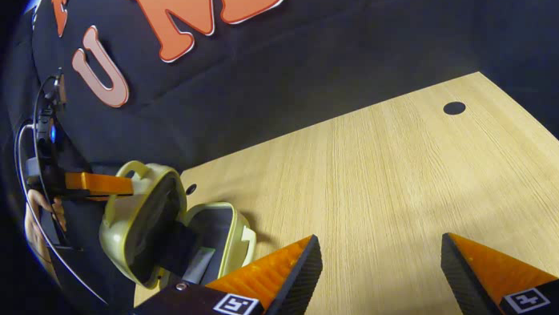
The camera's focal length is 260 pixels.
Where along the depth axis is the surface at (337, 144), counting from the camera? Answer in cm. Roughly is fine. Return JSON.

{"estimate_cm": 61}

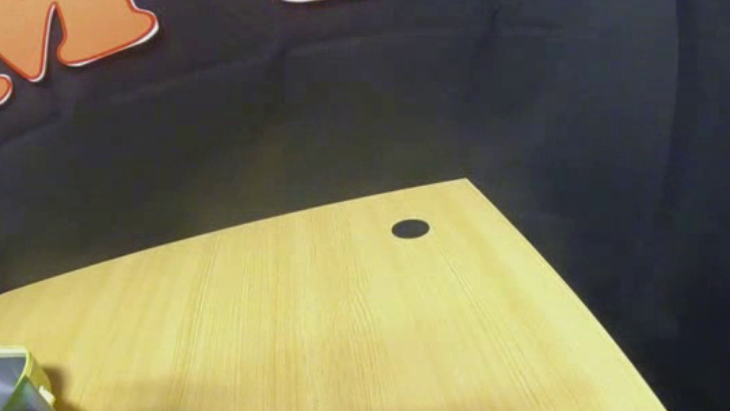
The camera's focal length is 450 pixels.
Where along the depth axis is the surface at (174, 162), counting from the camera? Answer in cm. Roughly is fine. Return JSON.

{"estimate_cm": 62}

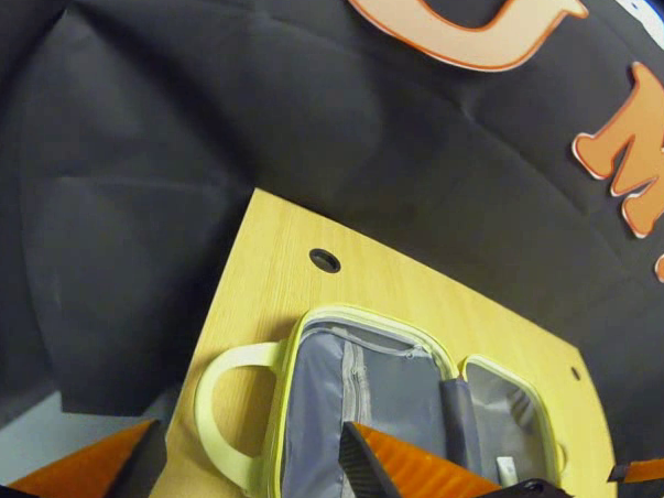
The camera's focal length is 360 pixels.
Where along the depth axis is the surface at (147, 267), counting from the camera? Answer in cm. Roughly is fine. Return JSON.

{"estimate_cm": 67}

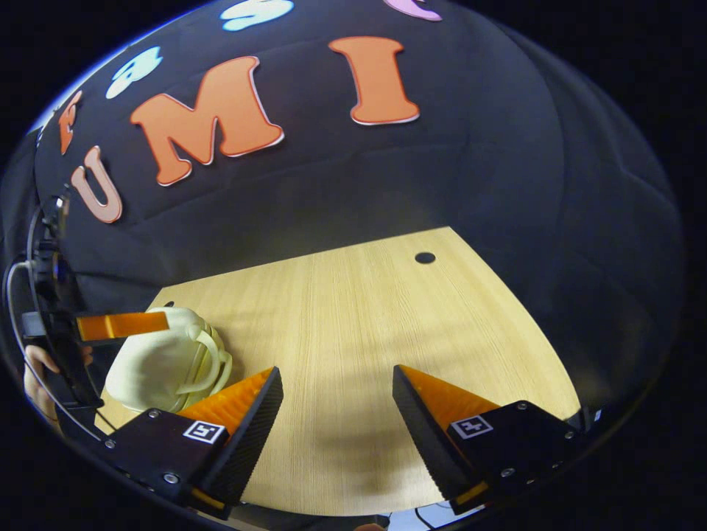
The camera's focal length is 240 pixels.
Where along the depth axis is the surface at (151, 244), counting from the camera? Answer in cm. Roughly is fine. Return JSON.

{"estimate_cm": 57}

